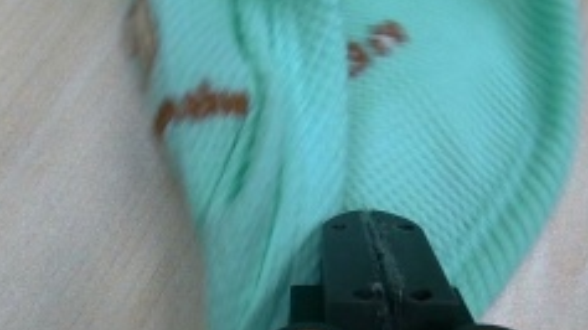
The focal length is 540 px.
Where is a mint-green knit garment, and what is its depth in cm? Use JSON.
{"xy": [365, 88], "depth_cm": 11.2}
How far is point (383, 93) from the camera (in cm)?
11.3
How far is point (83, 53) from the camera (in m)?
0.119
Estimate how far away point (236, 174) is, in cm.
9.8
